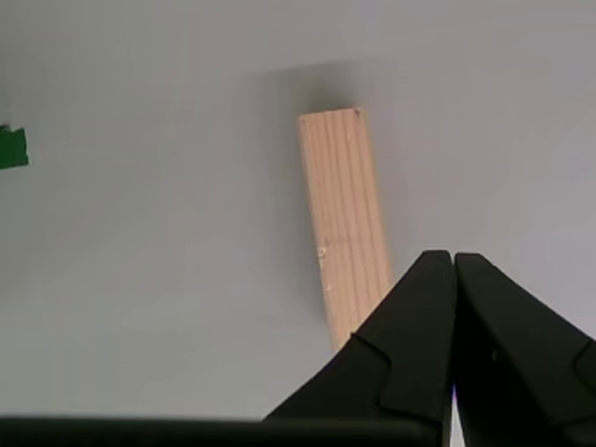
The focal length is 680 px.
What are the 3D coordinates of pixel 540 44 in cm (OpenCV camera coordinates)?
(14.9, -10.9, 39.4)

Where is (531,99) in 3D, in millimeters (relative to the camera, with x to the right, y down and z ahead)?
(143, -75, 397)

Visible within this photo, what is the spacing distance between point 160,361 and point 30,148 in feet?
0.484

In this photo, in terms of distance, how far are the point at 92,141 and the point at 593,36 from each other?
12.26 inches

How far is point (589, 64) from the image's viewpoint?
39.3 cm

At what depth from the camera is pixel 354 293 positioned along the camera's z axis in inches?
13.78

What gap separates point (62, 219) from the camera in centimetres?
42.3

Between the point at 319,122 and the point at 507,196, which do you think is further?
the point at 507,196

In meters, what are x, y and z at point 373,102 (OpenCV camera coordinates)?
(0.046, -0.073, 0.405)

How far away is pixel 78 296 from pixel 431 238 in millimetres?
211

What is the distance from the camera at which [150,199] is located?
16.46 inches

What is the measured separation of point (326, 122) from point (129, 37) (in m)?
0.147

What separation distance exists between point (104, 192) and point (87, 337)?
0.085 m

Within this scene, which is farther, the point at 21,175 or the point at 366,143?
the point at 21,175

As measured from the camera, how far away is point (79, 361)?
42.5cm

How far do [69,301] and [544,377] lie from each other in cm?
39.4

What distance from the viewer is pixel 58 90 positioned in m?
0.419

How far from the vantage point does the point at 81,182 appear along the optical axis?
1.381 feet

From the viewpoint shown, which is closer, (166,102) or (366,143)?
(366,143)

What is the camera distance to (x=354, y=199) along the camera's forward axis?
1.140 feet

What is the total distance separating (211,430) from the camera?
0.036 m
